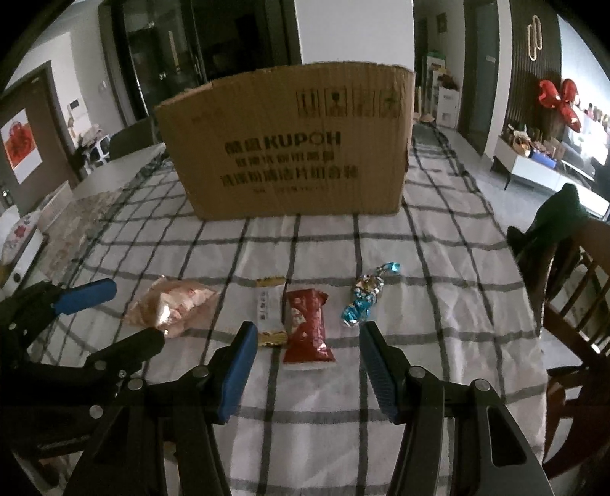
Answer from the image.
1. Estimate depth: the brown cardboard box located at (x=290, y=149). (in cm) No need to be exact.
Approximately 18 centimetres.
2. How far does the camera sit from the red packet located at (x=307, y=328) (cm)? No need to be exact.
Approximately 15 centimetres.
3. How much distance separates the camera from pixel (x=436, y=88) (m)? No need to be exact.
Approximately 2.17 metres.
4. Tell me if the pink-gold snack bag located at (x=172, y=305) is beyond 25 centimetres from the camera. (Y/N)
N.
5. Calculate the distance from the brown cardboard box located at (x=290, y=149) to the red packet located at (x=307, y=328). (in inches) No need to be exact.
Approximately 6 inches.
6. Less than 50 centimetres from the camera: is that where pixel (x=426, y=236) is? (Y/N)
Y.
